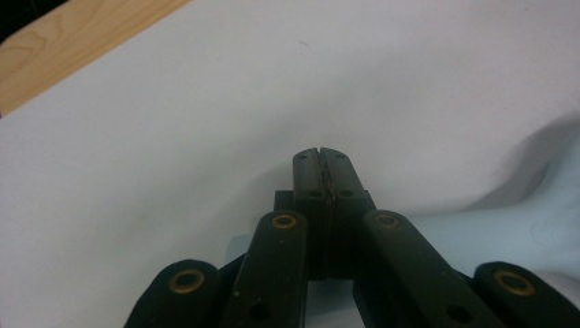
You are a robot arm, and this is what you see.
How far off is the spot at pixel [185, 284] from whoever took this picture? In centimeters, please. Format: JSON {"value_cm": 5.7}
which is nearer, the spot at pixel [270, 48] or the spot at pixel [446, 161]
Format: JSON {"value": "spot at pixel [446, 161]"}
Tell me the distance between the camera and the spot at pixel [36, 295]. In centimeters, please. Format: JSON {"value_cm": 13.1}
